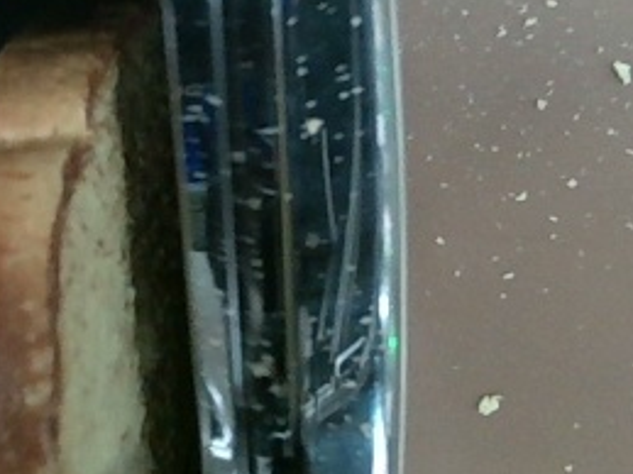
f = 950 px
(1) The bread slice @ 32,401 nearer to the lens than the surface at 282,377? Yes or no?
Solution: yes
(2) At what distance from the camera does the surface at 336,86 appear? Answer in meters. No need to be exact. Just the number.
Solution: 0.13
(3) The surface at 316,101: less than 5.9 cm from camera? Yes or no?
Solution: no
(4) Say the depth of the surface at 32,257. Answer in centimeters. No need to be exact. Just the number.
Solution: 10
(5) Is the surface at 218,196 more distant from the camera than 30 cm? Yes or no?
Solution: no
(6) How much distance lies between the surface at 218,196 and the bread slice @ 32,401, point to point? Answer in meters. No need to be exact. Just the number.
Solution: 0.05
